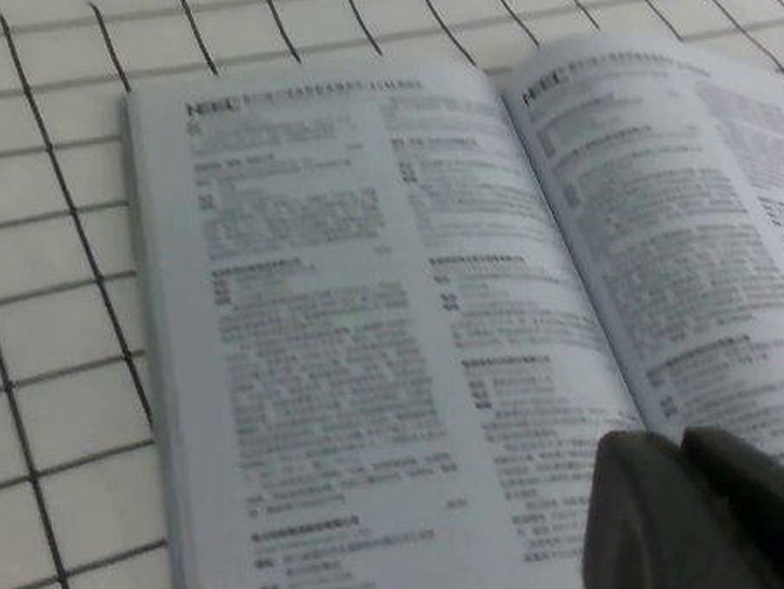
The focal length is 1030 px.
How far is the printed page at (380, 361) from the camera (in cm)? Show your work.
True size ≈ 19.8 cm
Endpoints: (160, 385), (602, 338)
Apparent size = sqrt((602 - 160)^2 + (385 - 338)^2) = 444 px
Distance from the camera = focal length * true size / apparent size = 1030 * 19.8 / 444 = 45.9 cm
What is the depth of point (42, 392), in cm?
41.2
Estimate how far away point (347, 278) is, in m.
0.47
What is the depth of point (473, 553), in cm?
39.9
